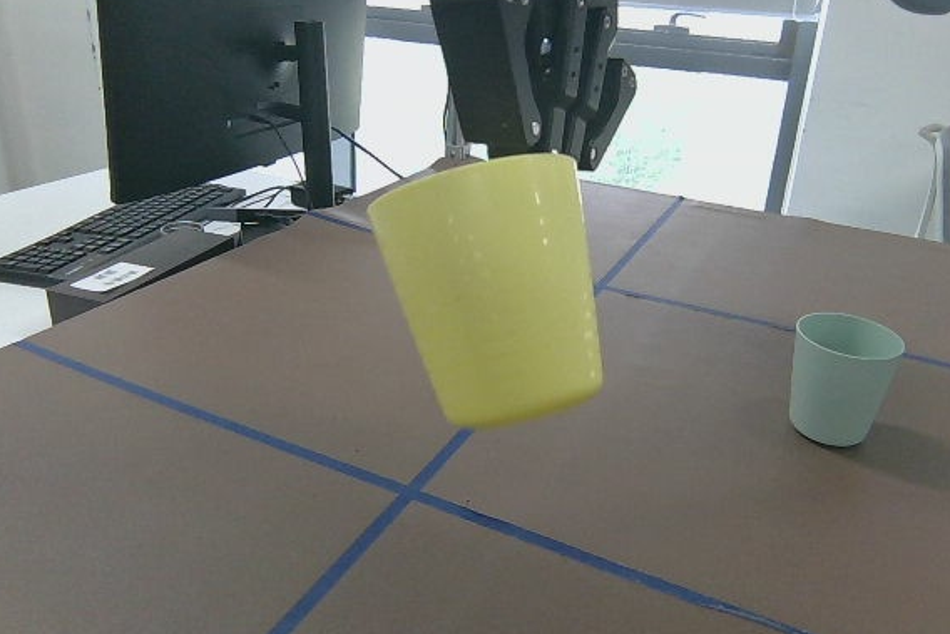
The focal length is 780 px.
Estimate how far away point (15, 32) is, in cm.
205.6
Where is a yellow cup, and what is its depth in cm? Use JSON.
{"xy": [484, 240], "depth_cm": 25.5}
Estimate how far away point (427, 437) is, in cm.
57.7
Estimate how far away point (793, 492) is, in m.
0.541
